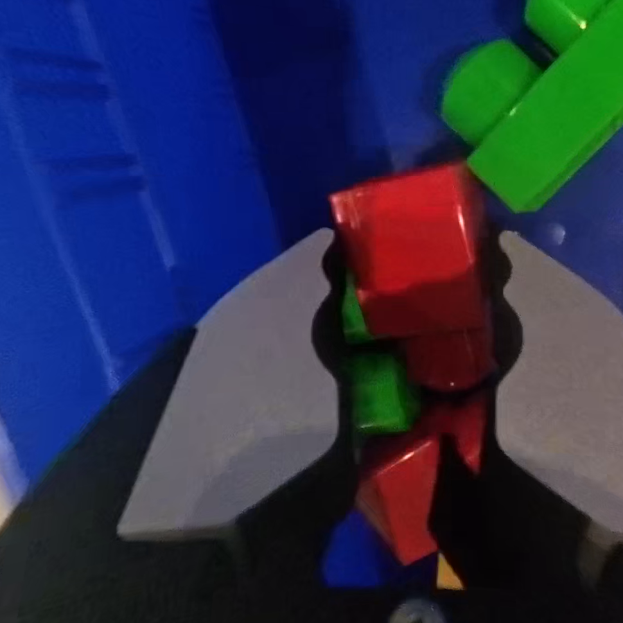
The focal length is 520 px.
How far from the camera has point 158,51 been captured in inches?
6.03

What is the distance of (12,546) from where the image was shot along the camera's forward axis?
71 millimetres

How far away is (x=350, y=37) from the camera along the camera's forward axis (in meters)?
0.156

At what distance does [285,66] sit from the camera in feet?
0.553

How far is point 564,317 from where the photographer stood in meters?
0.089

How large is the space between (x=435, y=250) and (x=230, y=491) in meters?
0.072

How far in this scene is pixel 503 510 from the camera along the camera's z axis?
72 millimetres

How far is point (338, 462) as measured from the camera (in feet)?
0.242

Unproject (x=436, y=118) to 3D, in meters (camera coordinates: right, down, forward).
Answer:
(0.040, -0.060, 0.152)

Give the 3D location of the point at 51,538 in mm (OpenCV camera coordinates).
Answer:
(-29, 26, 71)

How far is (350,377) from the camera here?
0.463ft

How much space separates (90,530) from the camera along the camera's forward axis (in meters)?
0.070

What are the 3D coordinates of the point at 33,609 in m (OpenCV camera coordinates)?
(-0.028, 0.031, 0.064)
